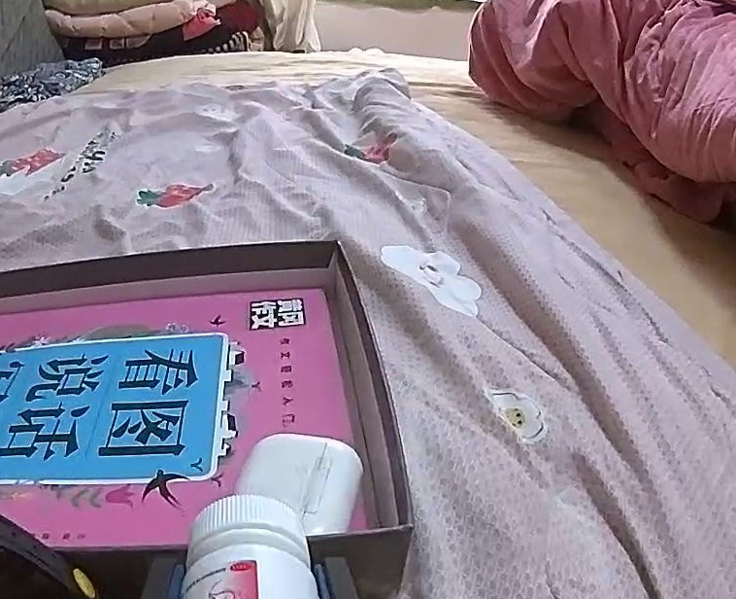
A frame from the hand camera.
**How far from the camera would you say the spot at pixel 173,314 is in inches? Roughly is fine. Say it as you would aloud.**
Thirteen inches

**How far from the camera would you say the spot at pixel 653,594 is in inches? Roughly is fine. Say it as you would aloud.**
Eight inches

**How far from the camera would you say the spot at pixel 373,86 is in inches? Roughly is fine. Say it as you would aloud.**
Thirty-two inches

